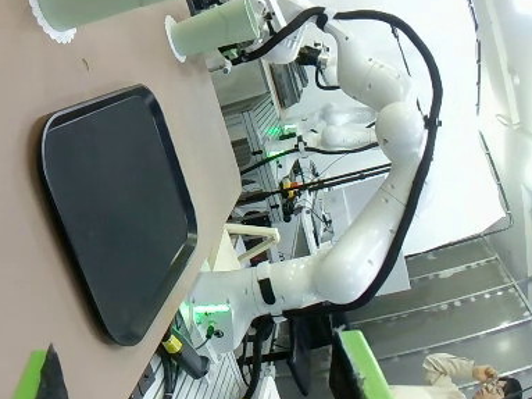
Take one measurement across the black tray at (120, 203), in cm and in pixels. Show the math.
True size ≈ 26.5 cm
Edge pixels: (86, 102), (156, 313)
Size in pixels = √((156 - 86)² + (313 - 102)²) = 222 px
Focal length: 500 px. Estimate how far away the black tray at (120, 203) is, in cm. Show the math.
Distance from the camera = focal length · true size / size in pixels = 500 · 26.5 / 222 = 59.7 cm
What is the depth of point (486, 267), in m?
4.223
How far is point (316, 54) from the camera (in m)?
2.489
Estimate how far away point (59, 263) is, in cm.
45.6
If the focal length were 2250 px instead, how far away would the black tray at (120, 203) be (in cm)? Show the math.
Distance from the camera = focal length · true size / size in pixels = 2250 · 26.5 / 222 = 268.6 cm
